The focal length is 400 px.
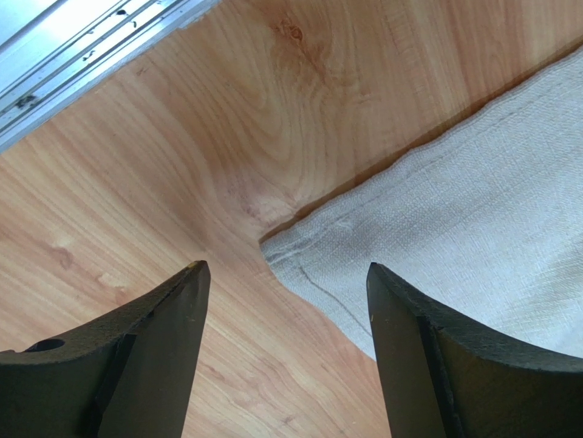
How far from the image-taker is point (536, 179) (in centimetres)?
15.2

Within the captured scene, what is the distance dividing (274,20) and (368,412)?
0.24 m

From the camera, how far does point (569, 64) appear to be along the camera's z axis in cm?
12.4

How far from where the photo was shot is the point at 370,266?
0.16m

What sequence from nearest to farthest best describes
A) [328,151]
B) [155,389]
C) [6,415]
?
[6,415] → [155,389] → [328,151]

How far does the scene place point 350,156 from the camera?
0.14m

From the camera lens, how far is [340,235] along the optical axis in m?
0.16

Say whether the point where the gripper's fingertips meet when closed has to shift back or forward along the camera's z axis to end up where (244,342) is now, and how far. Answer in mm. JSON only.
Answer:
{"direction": "forward", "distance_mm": 49}

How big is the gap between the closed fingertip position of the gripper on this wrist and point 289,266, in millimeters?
16

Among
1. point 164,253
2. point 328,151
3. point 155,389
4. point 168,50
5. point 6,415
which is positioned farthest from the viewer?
point 164,253

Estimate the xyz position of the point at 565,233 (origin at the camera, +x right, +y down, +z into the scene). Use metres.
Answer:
(0.120, 0.006, 0.172)

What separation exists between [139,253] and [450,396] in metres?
0.12

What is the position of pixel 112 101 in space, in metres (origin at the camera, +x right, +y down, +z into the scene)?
(-0.054, -0.036, 0.119)

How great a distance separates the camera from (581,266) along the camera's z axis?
0.612 ft

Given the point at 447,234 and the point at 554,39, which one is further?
the point at 447,234

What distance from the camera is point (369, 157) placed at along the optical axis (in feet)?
0.46

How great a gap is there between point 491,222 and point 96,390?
15.5cm

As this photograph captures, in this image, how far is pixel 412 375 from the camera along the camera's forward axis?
0.310 ft

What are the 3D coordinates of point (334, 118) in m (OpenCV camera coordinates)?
(0.014, -0.033, 0.129)

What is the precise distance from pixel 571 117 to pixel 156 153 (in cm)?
14.4

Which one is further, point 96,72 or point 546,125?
point 546,125

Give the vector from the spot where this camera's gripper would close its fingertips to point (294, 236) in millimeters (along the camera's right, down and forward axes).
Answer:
(2, -13, 8)

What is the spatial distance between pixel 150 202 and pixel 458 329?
0.355 feet

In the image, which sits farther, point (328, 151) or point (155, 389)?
point (328, 151)

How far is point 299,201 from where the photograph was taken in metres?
0.15

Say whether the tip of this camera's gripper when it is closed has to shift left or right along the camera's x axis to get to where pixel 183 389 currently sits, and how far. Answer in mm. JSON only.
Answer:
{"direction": "left", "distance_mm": 30}

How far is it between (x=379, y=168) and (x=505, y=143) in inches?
1.79
